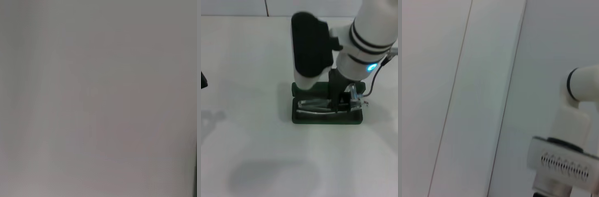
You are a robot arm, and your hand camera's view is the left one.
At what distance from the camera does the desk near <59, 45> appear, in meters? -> 0.27 m
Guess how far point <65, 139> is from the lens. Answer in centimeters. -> 26 cm
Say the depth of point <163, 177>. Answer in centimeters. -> 26 cm
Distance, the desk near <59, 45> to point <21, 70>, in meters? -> 0.02 m
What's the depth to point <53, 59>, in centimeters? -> 27 cm
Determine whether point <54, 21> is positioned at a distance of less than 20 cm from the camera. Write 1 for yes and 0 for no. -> 0
